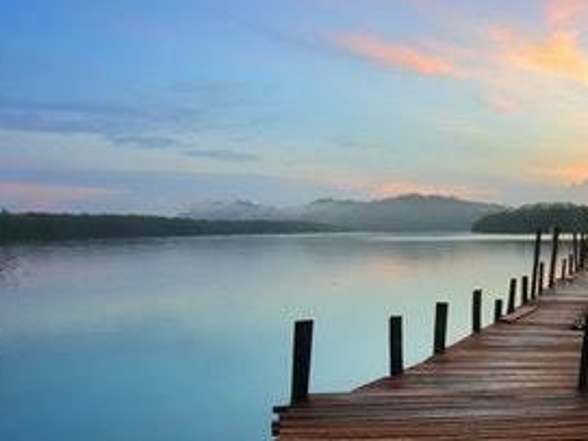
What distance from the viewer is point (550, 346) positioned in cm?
1475

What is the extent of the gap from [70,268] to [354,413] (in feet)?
219

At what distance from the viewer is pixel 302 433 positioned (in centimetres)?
837

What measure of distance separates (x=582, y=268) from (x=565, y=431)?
41154 mm

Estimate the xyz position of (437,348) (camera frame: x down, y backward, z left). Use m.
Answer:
(2.72, -15.15, -3.04)

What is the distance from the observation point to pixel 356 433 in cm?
829

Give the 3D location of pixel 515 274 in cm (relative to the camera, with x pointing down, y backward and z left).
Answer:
(468, -6112, -1887)

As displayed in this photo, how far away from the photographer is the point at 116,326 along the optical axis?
3073 cm

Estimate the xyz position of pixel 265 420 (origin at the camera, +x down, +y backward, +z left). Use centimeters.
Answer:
(457, -1648, 62)

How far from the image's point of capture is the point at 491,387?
10805 mm

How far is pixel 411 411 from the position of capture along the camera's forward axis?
30.7 ft

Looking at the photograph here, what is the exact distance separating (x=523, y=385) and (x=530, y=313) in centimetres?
1080

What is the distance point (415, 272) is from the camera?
63.0 metres

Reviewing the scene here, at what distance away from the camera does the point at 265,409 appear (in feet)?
57.1

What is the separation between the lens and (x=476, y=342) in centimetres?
1556
